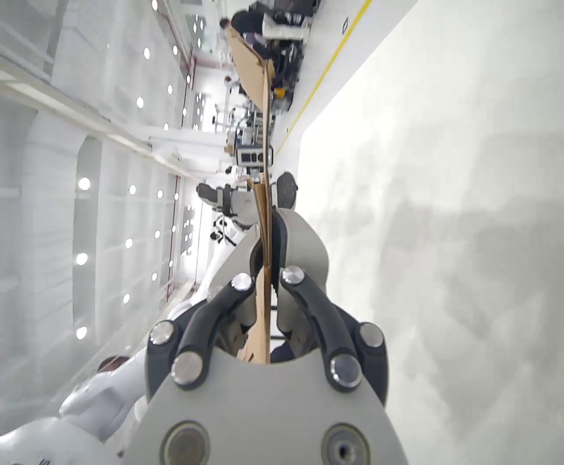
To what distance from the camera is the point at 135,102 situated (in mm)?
4720

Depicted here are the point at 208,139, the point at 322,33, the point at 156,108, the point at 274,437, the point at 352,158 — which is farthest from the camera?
the point at 156,108

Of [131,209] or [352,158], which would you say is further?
[131,209]

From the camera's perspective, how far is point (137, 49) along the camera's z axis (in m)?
4.424

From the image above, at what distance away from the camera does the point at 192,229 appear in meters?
7.197

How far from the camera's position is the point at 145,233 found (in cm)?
606.9

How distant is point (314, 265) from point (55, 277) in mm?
5668

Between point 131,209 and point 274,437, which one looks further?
point 131,209

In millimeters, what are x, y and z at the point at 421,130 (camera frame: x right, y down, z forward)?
(150, -94, 203)

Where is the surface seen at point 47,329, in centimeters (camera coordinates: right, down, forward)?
(-419.6, 200.3, 355.0)

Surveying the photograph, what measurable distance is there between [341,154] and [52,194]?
5.278m

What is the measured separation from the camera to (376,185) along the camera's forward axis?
27.7 centimetres

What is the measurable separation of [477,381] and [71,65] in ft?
17.648

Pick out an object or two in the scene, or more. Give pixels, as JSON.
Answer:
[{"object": "carton", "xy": [251, 70]}]

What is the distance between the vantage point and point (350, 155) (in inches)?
13.93

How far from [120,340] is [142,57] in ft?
22.894

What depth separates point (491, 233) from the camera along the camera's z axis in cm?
13.3

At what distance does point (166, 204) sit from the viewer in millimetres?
6890
